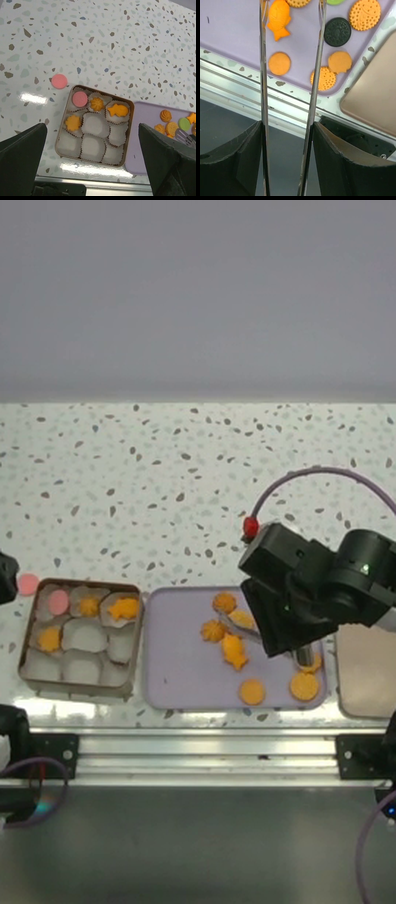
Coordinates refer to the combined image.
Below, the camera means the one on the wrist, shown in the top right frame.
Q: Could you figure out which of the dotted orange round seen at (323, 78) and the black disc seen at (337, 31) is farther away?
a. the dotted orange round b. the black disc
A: a. the dotted orange round
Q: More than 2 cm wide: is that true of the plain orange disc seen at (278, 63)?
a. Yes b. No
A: a. Yes
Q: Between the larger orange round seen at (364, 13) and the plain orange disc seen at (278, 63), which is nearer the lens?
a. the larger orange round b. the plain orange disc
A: a. the larger orange round
